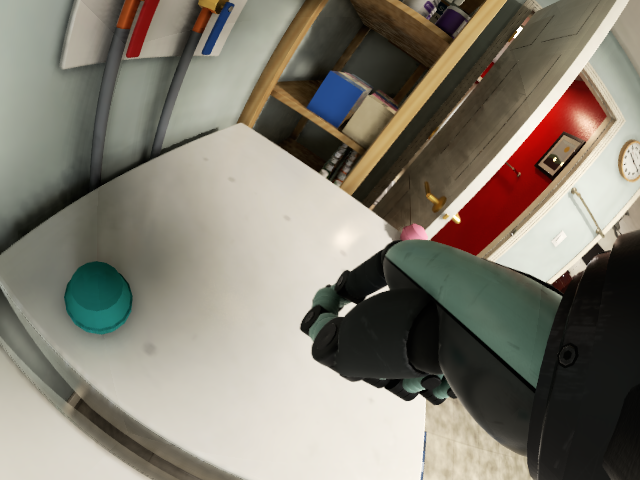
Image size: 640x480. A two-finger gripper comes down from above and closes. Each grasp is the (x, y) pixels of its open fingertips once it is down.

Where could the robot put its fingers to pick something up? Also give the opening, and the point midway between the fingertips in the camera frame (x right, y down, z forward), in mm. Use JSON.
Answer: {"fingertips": [[54, 307], [143, 297]], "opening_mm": 87, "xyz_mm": [-190, 54, 189]}

